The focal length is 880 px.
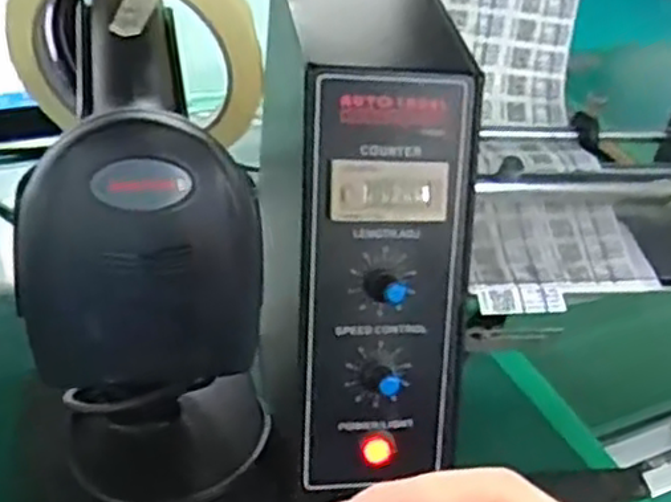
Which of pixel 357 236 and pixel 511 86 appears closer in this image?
pixel 357 236

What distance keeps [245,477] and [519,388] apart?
0.615ft

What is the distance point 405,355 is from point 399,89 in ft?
0.365

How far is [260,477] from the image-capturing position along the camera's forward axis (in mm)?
429

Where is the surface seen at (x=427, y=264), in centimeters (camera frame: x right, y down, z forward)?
(3.9, 0.6, 36.3)

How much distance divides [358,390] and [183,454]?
11.3cm

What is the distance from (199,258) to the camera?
255mm

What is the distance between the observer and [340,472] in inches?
14.74

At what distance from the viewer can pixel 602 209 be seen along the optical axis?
1.356ft

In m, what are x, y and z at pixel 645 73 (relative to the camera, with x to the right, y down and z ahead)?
(0.488, -0.278, 1.375)

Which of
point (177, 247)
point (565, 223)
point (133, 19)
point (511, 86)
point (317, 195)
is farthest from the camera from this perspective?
point (511, 86)

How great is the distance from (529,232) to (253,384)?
0.174 metres

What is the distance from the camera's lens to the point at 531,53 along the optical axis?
0.454 metres

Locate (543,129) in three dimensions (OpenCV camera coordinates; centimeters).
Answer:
(10.9, -6.3, 45.8)

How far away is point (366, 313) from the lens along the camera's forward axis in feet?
1.197

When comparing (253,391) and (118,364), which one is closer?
(118,364)

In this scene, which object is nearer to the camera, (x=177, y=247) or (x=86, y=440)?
(x=177, y=247)

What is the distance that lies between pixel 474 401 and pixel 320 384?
225 mm

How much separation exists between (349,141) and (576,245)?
0.414ft

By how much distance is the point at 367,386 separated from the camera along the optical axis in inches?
14.62

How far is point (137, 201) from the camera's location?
24.3cm

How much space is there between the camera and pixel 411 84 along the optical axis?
34.4 cm

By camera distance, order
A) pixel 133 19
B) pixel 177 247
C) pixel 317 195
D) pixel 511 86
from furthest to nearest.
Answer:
pixel 511 86 > pixel 317 195 > pixel 133 19 > pixel 177 247
